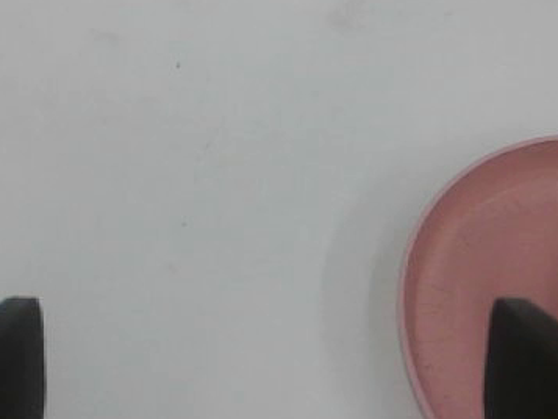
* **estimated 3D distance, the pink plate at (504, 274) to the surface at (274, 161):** 12.9 centimetres
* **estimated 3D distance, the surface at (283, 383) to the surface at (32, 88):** 21.8 centimetres
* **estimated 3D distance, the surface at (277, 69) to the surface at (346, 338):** 16.6 centimetres
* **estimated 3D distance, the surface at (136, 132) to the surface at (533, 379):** 34.1 centimetres
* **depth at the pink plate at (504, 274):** 37.7 centimetres
